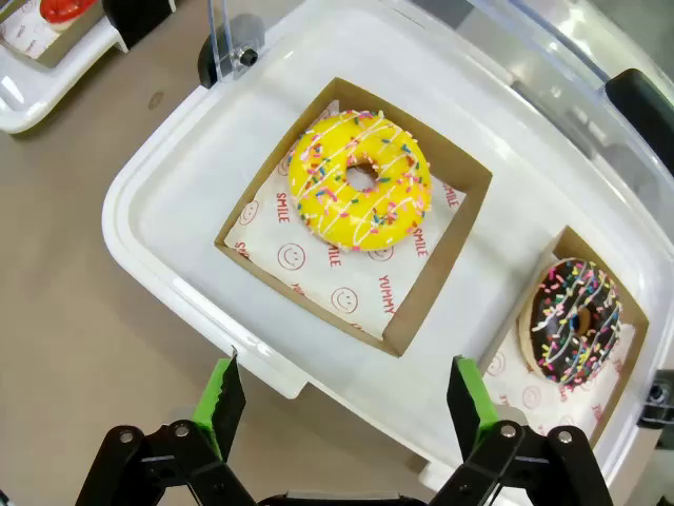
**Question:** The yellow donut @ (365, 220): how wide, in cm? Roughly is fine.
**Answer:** 9 cm.

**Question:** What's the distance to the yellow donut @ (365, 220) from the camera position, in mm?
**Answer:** 221 mm.

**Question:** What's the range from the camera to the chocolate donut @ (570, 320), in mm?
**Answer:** 227 mm.

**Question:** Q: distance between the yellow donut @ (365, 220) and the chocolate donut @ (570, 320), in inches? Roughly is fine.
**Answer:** 6 in.

